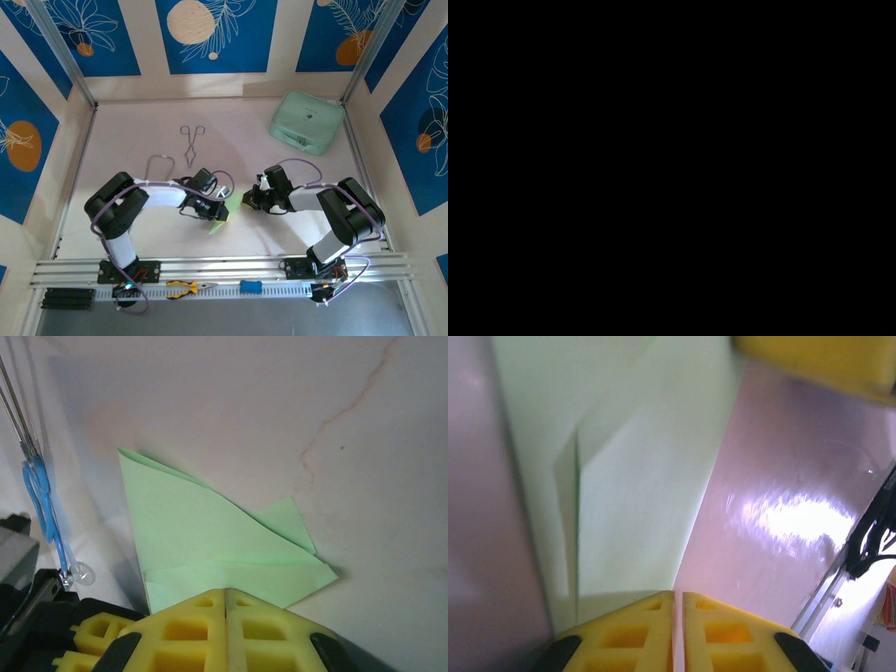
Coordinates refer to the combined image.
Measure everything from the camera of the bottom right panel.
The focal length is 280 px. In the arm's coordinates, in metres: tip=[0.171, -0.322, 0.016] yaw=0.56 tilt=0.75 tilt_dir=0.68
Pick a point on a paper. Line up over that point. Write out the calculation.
Paper: at (630, 475)
Going straight down, the gripper lands at: (672, 603)
Error right in the picture ~ -0.013 m
Error up in the picture ~ 0.048 m
Picture right, in the arm's axes = (cos(yaw), sin(yaw)) = (cos(0.56), sin(0.56)) = (0.847, 0.531)
Picture up, in the arm's axes = (-sin(yaw), cos(yaw)) = (-0.531, 0.847)
Move = error right * picture right + error up * picture up = -0.013 * (0.847, 0.531) + 0.048 * (-0.531, 0.847) = (-0.036, 0.034) m
Goal = tip + move = (0.171, -0.322) + (-0.036, 0.034) = (0.135, -0.288) m
Length of the move = sqrt((-0.036)**2 + 0.034**2) = 0.050 m
Lined up before moving (within 0.02 m)? 0.050 >= 0.02, so no
